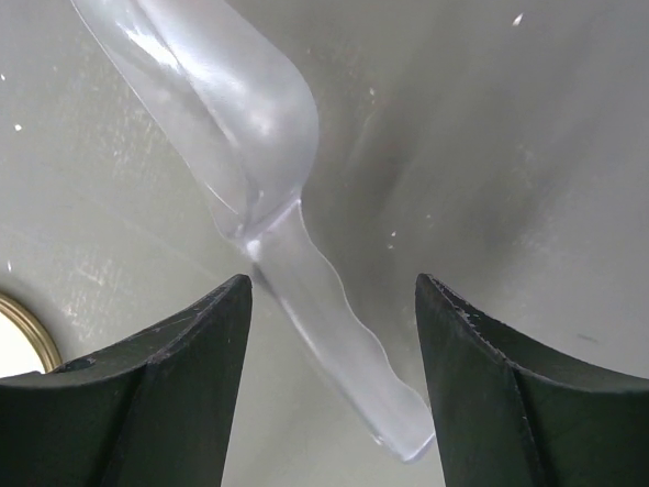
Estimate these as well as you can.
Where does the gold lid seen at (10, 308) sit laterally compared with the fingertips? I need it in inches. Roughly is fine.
left by 6 inches
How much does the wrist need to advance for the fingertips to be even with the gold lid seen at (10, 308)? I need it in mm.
26 millimetres
